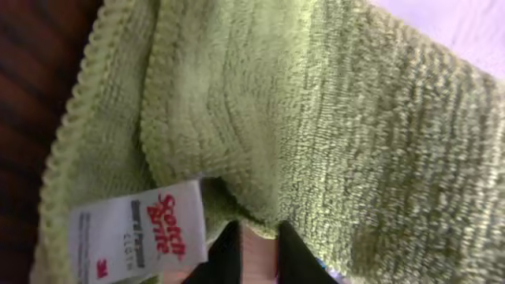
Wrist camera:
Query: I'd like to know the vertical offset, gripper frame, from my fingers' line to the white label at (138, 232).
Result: 22 millimetres up in the wrist view.
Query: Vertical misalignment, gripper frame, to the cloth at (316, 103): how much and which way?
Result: Around 40 millimetres up, I think.
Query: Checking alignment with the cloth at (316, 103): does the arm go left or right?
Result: Right, as far as I can tell.
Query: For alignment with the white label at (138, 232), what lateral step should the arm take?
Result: About 29 millimetres left.
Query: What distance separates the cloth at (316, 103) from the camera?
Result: Somewhere near 106 millimetres.
